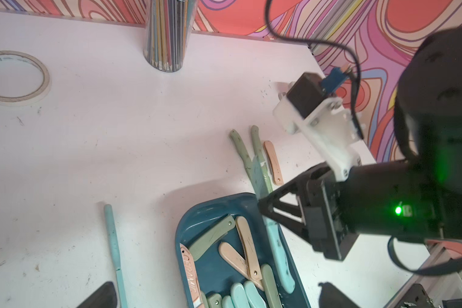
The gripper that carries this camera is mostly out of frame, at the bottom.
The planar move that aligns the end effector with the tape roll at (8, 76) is 310 millimeters left and 78 millimeters up.
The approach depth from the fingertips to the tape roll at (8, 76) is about 275 millimeters.
